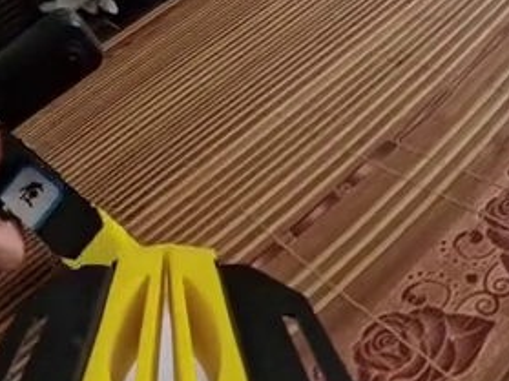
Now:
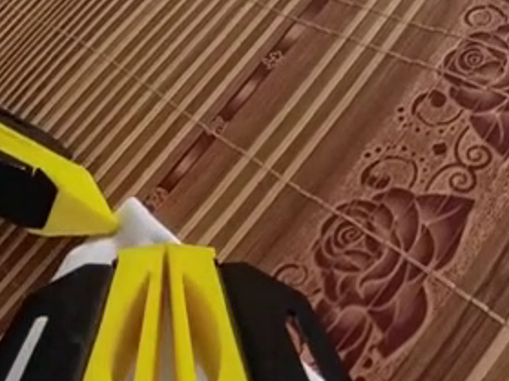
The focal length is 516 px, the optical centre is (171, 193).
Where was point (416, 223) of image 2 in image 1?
[443, 336]
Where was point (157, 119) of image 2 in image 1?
[240, 233]
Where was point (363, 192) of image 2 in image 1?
[402, 307]
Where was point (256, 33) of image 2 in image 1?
[331, 167]
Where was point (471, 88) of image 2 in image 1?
[505, 230]
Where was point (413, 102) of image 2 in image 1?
[454, 238]
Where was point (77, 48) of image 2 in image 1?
[180, 166]
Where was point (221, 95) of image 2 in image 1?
[294, 214]
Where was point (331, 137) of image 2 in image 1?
[382, 263]
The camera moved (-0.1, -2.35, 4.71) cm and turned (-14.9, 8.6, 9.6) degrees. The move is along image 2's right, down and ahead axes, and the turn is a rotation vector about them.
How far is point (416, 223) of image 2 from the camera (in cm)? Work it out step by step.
Match in image 1: (443, 336)
Lens distortion: too large to triangulate
Estimated depth ≈ 18.9 cm
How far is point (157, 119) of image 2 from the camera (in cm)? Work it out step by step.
Match in image 1: (240, 233)
Lens distortion: small
With the camera's turn undone = (240, 233) rotated by (14.9, -8.6, -9.6) degrees = (157, 93)
Disparity in y = 93 - 119 = -26 px
Pixels from centre = 93 - 193 = -100 px
Depth = (focal length × move down - pixels from centre × move ahead) / disparity = (516 × (-2.35) - (-100) × 4.71) / (-26) = (-1212.6 - (-471)) / (-26) = -741.6 / (-26) = 28.5 cm
